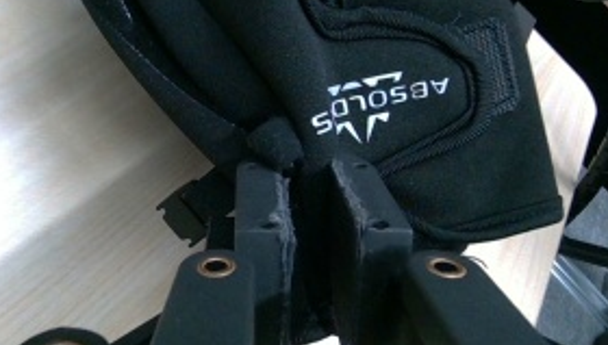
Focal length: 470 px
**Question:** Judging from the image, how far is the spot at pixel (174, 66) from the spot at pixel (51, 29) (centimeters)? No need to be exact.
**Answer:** 9 centimetres

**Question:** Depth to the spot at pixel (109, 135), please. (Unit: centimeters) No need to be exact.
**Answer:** 15 centimetres

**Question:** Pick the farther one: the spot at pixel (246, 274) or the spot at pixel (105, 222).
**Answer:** the spot at pixel (105, 222)

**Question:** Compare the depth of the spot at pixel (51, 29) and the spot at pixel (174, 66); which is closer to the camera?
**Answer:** the spot at pixel (174, 66)

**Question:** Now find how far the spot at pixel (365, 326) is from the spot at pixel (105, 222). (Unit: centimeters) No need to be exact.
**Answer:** 9 centimetres

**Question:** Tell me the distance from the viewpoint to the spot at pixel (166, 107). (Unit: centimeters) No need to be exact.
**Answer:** 10 centimetres

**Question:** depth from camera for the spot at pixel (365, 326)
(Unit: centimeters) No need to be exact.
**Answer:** 8 centimetres

